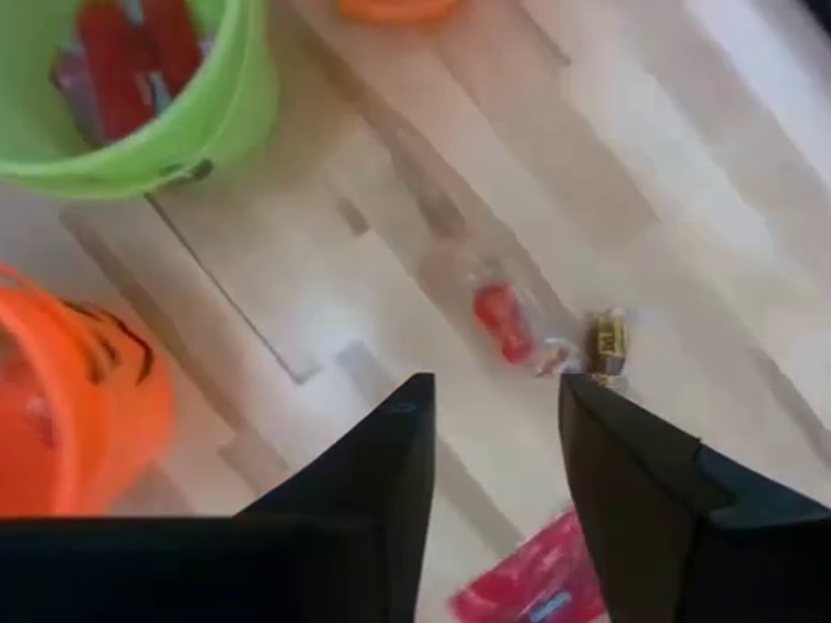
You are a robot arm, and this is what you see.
Q1. Against the orange bucket at (32, 431), is the red packet at (539, 587) down or up in the picture?
A1. down

Q2. relative to the orange bucket at (32, 431), is the red packet at (539, 587) left or right in the picture?
A2. right

Q3. After a forward step of 80 mm, would the gripper's fingertips sit beyond the orange bucket at (32, 431)? Reply YES or NO.
A3. NO

